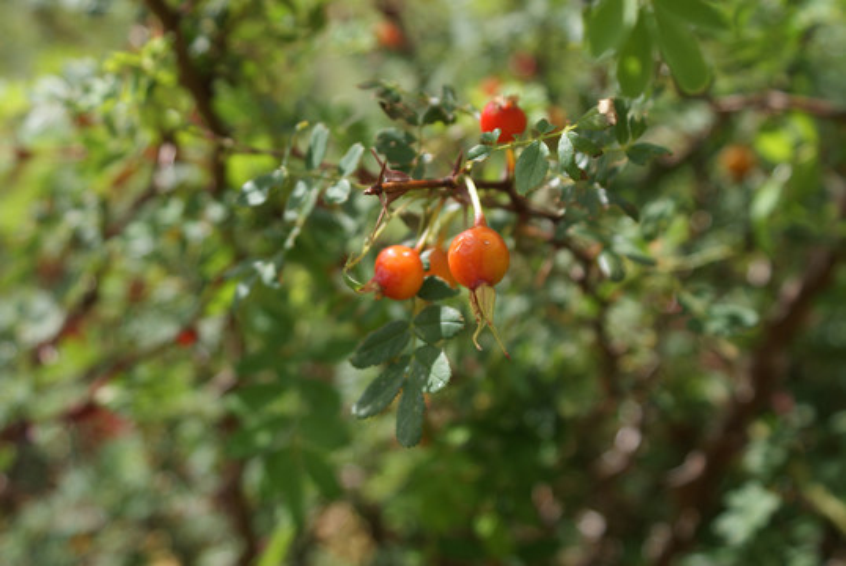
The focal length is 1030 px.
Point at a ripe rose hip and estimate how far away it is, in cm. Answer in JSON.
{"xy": [478, 257], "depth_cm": 19.3}
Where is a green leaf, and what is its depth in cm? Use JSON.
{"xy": [681, 52], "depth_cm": 21.6}
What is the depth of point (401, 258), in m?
0.20
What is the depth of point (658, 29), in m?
0.22
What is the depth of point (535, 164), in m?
0.20
